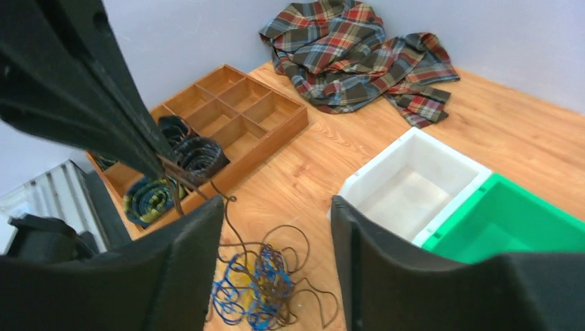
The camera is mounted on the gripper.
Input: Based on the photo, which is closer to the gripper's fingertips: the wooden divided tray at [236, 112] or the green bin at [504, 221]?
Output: the green bin
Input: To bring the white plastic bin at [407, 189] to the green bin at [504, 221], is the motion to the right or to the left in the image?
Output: right
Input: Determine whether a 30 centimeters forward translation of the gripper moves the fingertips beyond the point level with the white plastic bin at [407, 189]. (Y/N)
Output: Y
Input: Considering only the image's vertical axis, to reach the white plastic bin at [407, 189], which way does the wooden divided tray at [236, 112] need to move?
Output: down
